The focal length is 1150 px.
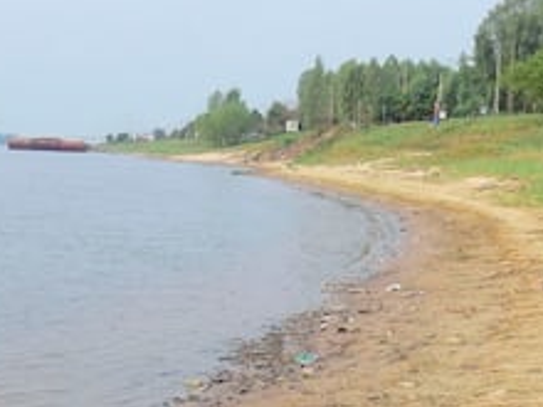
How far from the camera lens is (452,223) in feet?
108

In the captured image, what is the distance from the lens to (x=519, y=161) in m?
48.7

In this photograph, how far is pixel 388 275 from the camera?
71.3 feet

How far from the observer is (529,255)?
21.7 meters

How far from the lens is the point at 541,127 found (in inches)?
2530

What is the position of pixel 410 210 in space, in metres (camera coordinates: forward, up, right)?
(40.52, -0.29, 4.88)

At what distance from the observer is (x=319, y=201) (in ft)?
168

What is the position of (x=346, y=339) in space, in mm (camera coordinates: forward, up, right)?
(14583, -1737, 958)

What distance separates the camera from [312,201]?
51.6 meters

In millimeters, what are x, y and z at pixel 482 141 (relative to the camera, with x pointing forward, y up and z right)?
(65226, 3393, 11814)

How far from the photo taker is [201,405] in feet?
37.7

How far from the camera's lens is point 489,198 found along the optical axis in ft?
129

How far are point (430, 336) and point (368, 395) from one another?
3.27 metres
